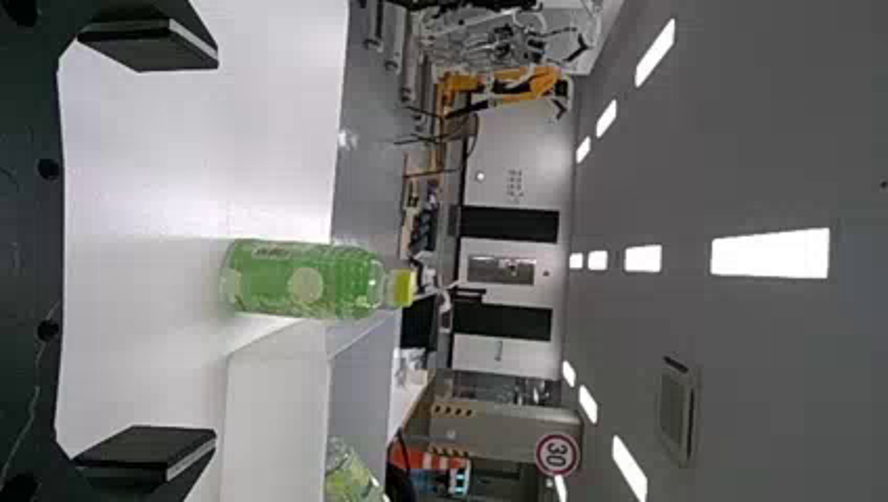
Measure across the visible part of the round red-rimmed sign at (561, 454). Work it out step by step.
Actual size: about 44.0 cm
Opposite edges: (537, 454), (579, 454)
Size in pixels = 579 - 537 = 42 px
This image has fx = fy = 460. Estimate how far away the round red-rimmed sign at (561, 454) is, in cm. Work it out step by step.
Distance from the camera = focal length * actual size / size in pixels = 460 * 44.0 / 42 = 481.9 cm
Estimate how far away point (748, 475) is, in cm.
284.2
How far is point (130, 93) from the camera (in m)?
0.264
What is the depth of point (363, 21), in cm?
308.2
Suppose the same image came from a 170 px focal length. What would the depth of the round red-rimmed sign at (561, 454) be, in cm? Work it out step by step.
Distance from the camera = focal length * actual size / size in pixels = 170 * 44.0 / 42 = 178.1 cm
